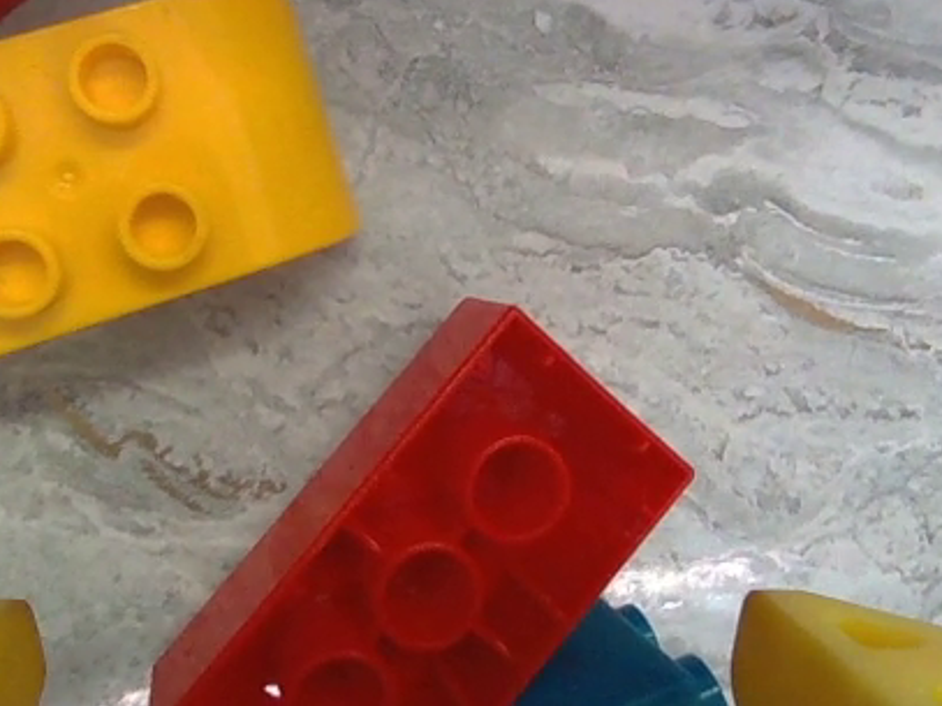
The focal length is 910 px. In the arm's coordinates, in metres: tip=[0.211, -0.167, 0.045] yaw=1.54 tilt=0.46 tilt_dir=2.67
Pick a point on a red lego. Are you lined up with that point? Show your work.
Red lego: at (362, 651)
Going straight down, the gripper lands at: (371, 624)
Gap right in the picture ≈ -0.001 m
Gap up in the picture ≈ -0.003 m
Picture right, in the arm's axes = (cos(yaw), sin(yaw)) = (cos(1.54), sin(1.54)) = (0.031, 1.000)
Picture up, in the arm's axes = (-sin(yaw), cos(yaw)) = (-1.000, 0.031)
Move = gap right × picture right + gap up × picture up = -0.001 × (0.031, 1.000) + (-0.003) × (-1.000, 0.031) = (0.003, -0.001) m
Goal = tip + move = (0.211, -0.167) + (0.003, -0.001) = (0.214, -0.168) m
Length of the move = √(0.003² + (-0.001)²) = 0.003 m
Lined up (within 0.02 m)? 0.003 < 0.02, so yes
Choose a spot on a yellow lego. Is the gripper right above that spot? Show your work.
Yellow lego: at (17, 193)
Going straight down, the gripper lands at: (371, 624)
Gap right in the picture ≈ -0.037 m
Gap up in the picture ≈ 0.046 m
Picture right, in the arm's axes = (cos(yaw), sin(yaw)) = (cos(1.54), sin(1.54)) = (0.031, 1.000)
Picture up, in the arm's axes = (-sin(yaw), cos(yaw)) = (-1.000, 0.031)
Move = gap right × picture right + gap up × picture up = -0.037 × (0.031, 1.000) + 0.046 × (-1.000, 0.031) = (-0.047, -0.036) m
Goal = tip + move = (0.211, -0.167) + (-0.047, -0.036) = (0.164, -0.203) m
Length of the move = √((-0.047)² + (-0.036)²) = 0.059 m
Lined up (within 0.02 m)? 0.059 ≥ 0.02, so no
